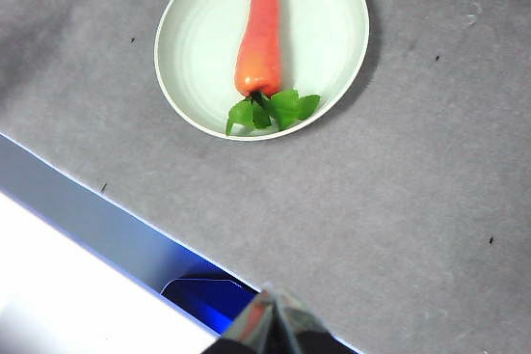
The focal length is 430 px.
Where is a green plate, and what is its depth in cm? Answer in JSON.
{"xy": [199, 53], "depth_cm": 43.3}
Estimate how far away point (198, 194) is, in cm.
40.5
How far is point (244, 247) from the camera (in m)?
0.386
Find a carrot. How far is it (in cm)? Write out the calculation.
Location: (259, 43)
Edges: (241, 40), (279, 40)
Size in pixels = 279 - 241 = 38 px
Actual size ≈ 3.5 cm
Depth = focal length * actual size / size in pixels = 430 * 3.5 / 38 = 39.6 cm
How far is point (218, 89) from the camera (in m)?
0.420
